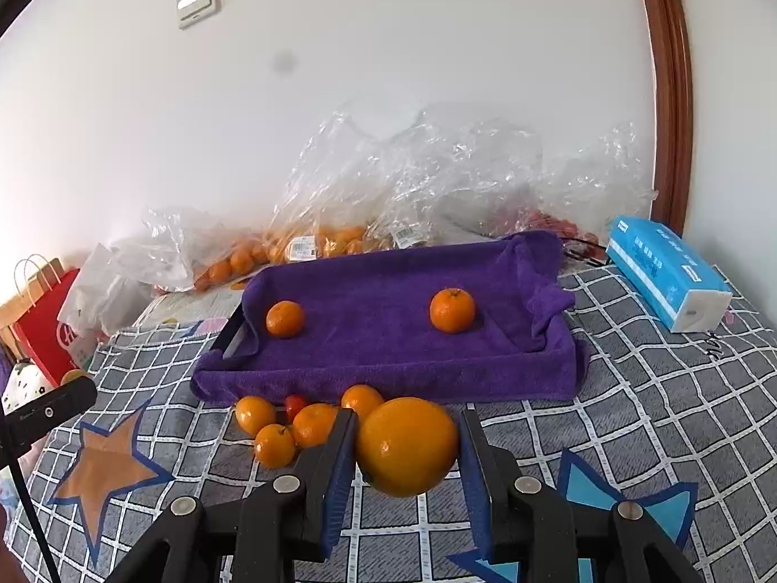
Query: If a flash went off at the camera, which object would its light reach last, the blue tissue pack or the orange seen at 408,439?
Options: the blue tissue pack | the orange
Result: the blue tissue pack
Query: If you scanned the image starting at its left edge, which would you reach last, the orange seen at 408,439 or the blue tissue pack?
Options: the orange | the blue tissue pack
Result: the blue tissue pack
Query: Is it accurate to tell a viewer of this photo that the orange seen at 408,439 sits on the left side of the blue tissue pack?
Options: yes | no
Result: yes
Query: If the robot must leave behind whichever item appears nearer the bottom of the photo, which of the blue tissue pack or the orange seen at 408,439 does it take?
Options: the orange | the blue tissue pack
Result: the blue tissue pack
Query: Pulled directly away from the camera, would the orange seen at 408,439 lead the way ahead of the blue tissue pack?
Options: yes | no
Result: no
